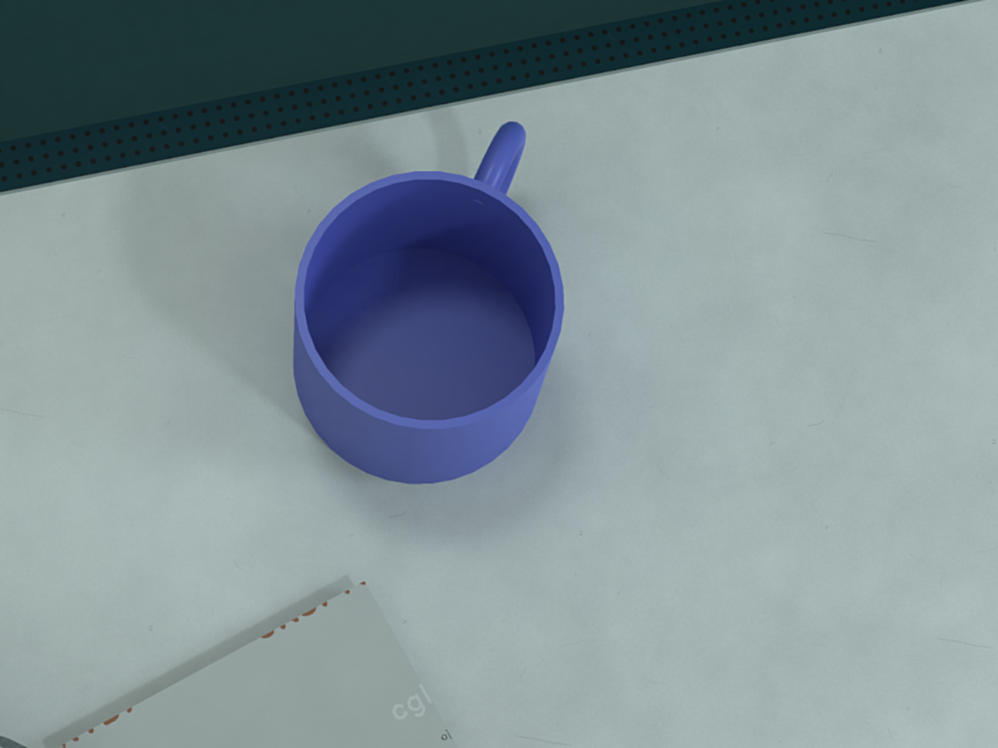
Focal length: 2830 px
From the camera, how far is point (468, 367)? (in m)
~1.035m
Please report the distance between the lens and the mug at (427, 320). (in m)
~1.039m
How far is point (369, 384) from me, looking through this camera? (in m)
~1.031m
What is the direct line distance between the mug at (427, 320) and point (369, 384)? (in m)
~0.032m
Checking: how far is point (552, 288) from my camera right now? (in m)
~0.970m
